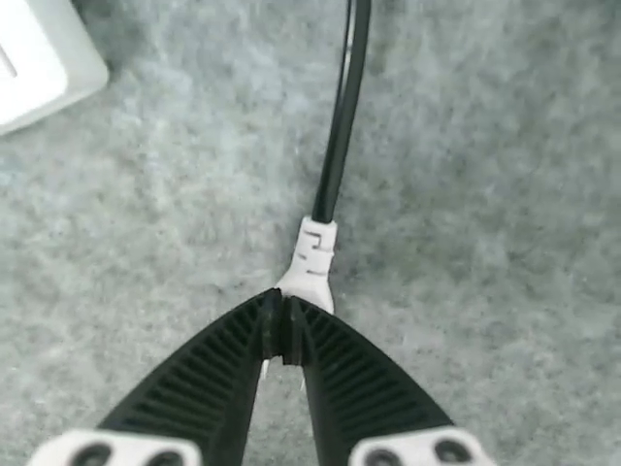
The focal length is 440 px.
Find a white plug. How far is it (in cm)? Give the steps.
Pixel: (312, 256)
Edges: (304, 299), (334, 221)
Apparent size = sqrt((334 - 304)^2 + (299 - 221)^2) = 84 px
True size: about 2.4 cm
Depth = focal length * true size / apparent size = 440 * 2.4 / 84 = 12.6 cm
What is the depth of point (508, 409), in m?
0.15
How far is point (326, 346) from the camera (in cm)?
10.5
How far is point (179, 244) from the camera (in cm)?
12.1
